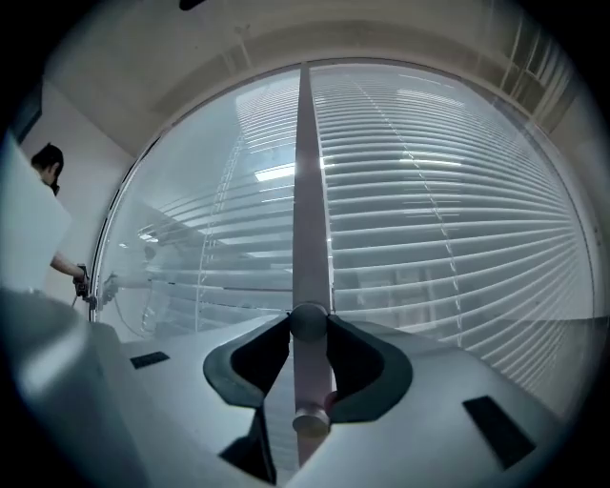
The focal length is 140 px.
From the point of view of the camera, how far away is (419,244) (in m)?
0.129

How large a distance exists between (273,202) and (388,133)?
222 mm

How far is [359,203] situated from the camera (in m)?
0.156

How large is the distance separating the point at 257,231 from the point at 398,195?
0.592 feet

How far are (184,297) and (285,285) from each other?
0.550 ft

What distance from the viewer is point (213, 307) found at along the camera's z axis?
0.523 ft

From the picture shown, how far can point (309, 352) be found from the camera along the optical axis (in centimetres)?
9.5

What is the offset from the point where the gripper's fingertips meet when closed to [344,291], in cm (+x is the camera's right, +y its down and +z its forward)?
(4.4, -0.6, 2.4)

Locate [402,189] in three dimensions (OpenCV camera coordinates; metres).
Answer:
(0.120, -0.066, 0.153)

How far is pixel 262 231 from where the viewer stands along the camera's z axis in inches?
7.00

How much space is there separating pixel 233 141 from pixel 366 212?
1.044ft

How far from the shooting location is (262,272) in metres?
0.161

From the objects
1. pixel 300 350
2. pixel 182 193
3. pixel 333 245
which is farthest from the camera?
pixel 182 193

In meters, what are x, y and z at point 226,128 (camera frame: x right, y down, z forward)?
(-0.215, -0.309, 0.299)

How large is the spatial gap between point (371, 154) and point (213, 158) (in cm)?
30.6

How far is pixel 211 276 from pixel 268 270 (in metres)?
0.089

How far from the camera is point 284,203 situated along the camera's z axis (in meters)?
0.184

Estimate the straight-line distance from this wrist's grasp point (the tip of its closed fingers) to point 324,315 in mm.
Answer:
22

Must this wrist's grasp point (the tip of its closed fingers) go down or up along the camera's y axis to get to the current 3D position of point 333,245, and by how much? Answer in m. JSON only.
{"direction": "up", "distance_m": 0.050}

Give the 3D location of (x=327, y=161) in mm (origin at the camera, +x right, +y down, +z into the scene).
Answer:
(30, -112, 184)

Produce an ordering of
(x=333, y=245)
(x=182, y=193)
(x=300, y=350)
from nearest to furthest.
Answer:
(x=300, y=350), (x=333, y=245), (x=182, y=193)

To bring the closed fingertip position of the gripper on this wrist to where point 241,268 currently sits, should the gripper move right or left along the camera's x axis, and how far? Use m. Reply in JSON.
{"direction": "left", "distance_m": 0.072}

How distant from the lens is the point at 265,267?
16.2 centimetres

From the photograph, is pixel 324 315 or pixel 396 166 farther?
pixel 396 166

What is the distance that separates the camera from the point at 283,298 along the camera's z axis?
14.8cm

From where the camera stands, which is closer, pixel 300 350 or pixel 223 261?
pixel 300 350

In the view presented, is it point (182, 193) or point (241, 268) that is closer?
point (241, 268)
